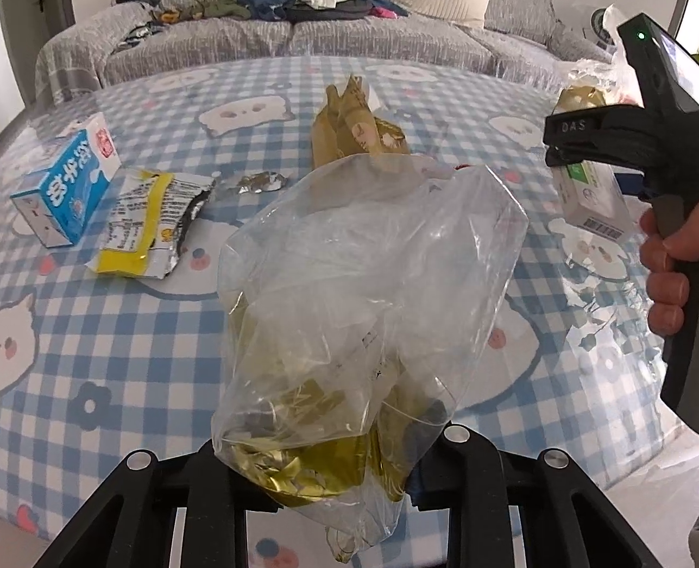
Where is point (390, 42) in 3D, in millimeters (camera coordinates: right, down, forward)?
(124, -720, 802)

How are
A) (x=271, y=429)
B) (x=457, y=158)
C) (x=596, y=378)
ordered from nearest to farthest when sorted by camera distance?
(x=271, y=429), (x=596, y=378), (x=457, y=158)

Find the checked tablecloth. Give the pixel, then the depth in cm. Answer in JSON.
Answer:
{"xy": [93, 351], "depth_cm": 15.8}

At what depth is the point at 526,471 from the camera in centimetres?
6.6

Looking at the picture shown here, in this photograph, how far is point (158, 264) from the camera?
18.7cm

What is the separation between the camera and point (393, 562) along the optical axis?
116mm

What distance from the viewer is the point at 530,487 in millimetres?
61

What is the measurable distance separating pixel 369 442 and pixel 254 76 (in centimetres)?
46.7

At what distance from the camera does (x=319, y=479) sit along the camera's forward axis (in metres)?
0.066

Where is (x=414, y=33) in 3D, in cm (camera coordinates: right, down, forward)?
(20.3, -77.7, 80.7)

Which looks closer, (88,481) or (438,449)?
(438,449)

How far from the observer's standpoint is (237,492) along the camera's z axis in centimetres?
6.1

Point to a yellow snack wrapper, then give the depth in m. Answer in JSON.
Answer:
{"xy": [143, 221], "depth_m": 0.197}

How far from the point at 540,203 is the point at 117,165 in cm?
40.7

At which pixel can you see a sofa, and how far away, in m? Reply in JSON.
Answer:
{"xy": [294, 30], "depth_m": 0.781}

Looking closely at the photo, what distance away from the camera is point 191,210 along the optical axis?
207 mm

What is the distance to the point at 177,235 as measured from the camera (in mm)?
196

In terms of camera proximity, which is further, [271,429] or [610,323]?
[610,323]

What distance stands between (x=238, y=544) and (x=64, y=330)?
0.208 m

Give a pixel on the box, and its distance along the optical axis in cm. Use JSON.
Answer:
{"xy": [587, 194], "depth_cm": 18.6}

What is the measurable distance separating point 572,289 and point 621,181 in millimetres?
106

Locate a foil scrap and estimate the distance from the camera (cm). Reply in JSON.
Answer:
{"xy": [262, 182], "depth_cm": 24.9}

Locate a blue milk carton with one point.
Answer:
(66, 182)
